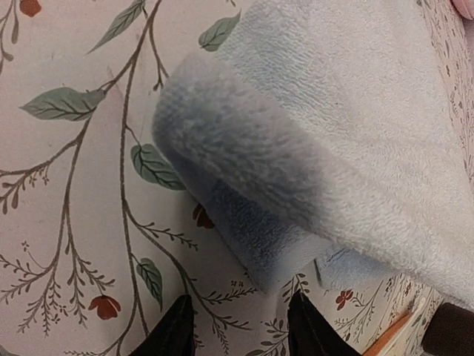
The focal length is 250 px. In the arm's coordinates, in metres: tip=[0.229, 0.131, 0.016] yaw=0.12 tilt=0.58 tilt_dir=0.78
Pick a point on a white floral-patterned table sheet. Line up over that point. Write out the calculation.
White floral-patterned table sheet: pixel (106, 239)
Going straight down, the gripper lands at: (229, 293)
Gap right in the image ≈ -0.047 m
Gap up in the image ≈ 0.033 m
Image right, in the arm's axes = (cos(yaw), sin(yaw)) = (cos(0.12), sin(0.12)) = (0.993, 0.120)
Image up, in the arm's axes = (-sin(yaw), cos(yaw)) = (-0.120, 0.993)
Move = gap right · image right + gap up · image up = -0.047 · (0.993, 0.120) + 0.033 · (-0.120, 0.993) = (-0.051, 0.027) m
New position = tip + move = (0.229, 0.131) + (-0.051, 0.027) = (0.178, 0.158) m
Length of the move = √((-0.051)² + 0.027²) = 0.058 m
Lined up already (within 0.02 m)? 0.058 ≥ 0.02, so no
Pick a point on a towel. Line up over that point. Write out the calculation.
Towel: pixel (349, 104)
Going straight down, the gripper lands at: (229, 293)
Gap right in the image ≈ 0.069 m
Gap up in the image ≈ 0.085 m
Image right, in the arm's axes = (cos(yaw), sin(yaw)) = (cos(0.12), sin(0.12)) = (0.993, 0.120)
Image up, in the arm's axes = (-sin(yaw), cos(yaw)) = (-0.120, 0.993)
Move = gap right · image right + gap up · image up = 0.069 · (0.993, 0.120) + 0.085 · (-0.120, 0.993) = (0.058, 0.093) m
New position = tip + move = (0.229, 0.131) + (0.058, 0.093) = (0.287, 0.224) m
Length of the move = √(0.058² + 0.093²) = 0.110 m
Lined up already (within 0.02 m)? 0.110 ≥ 0.02, so no
